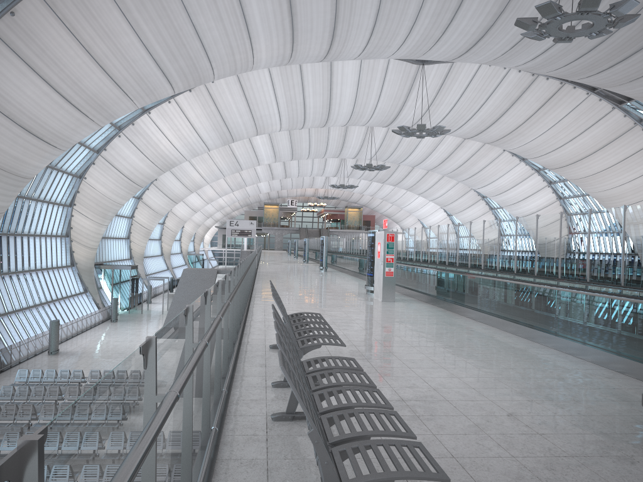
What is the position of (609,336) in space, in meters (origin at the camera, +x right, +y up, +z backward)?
(3.60, -1.19, -6.96)

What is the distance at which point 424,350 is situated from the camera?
25.0 ft

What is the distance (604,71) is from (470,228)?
20.1 metres

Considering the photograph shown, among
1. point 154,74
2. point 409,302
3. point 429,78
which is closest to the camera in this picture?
point 409,302

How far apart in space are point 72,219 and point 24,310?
10458 mm

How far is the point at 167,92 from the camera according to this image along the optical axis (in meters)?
28.0

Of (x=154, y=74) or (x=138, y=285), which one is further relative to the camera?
(x=138, y=285)

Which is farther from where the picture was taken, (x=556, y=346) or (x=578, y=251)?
(x=578, y=251)

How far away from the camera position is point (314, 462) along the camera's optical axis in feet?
11.7

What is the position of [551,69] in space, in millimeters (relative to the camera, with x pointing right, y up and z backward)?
(13013, 9702, -31572)

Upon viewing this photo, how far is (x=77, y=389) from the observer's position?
20.5 metres

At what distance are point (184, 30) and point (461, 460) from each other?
23194 mm

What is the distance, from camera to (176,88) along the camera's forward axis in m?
27.9

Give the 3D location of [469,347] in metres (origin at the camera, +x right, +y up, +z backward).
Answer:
(2.12, -1.53, -7.99)

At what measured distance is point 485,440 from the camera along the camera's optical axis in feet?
13.4

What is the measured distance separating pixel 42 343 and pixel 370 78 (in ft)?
89.9

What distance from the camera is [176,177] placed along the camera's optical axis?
59.0 m

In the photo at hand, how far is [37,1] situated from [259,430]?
21.3 m

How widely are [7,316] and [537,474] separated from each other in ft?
105

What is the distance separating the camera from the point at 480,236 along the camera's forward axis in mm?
15105

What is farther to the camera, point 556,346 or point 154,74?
point 154,74

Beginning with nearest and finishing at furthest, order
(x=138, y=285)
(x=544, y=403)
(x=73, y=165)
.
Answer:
(x=544, y=403)
(x=73, y=165)
(x=138, y=285)

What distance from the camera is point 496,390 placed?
18.2ft
